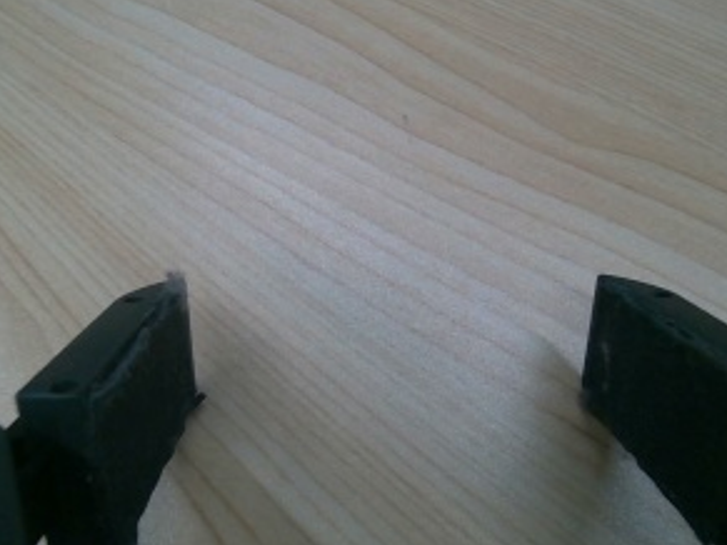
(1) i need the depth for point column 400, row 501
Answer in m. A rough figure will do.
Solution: 0.10 meters
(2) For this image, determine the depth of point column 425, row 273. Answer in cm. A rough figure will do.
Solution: 12 centimeters
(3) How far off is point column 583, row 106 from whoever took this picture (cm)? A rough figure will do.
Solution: 15 centimeters
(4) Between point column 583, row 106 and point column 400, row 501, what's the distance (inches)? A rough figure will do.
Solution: 4 inches
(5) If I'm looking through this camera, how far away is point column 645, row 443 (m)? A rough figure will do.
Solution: 0.08 meters
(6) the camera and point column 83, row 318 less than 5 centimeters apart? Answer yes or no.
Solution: no
